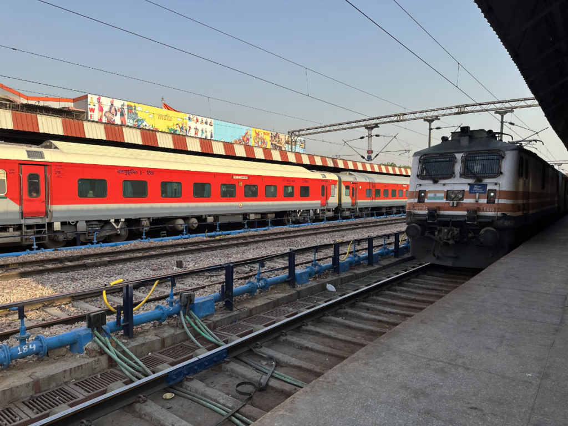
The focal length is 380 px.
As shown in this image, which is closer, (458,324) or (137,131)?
(458,324)

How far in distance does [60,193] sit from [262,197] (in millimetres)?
11034

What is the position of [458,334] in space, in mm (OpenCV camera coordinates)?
(2163, 1502, 4707)

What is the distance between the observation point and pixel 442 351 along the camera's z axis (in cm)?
422

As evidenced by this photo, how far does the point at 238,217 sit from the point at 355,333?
15.9 meters

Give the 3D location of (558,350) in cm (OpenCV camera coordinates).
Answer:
(302, 151, 418)

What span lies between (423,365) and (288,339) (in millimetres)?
2017

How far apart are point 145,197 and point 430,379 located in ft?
48.7

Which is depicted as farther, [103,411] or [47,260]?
[47,260]

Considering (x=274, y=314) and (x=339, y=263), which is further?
(x=339, y=263)

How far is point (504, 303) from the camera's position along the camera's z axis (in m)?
5.87

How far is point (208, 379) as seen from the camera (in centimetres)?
434

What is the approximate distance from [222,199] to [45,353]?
15.7 metres

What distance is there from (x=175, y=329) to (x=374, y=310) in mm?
3498

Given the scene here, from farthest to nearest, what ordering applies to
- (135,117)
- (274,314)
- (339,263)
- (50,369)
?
(135,117)
(339,263)
(274,314)
(50,369)

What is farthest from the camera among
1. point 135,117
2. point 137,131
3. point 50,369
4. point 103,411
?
point 135,117

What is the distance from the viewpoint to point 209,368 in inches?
179

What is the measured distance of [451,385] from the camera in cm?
350

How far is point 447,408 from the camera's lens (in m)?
3.13

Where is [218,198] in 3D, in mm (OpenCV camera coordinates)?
(-3397, -760, 19625)

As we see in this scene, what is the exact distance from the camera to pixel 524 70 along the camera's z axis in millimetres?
11914

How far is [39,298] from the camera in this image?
180 inches

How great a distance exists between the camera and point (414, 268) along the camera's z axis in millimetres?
9984
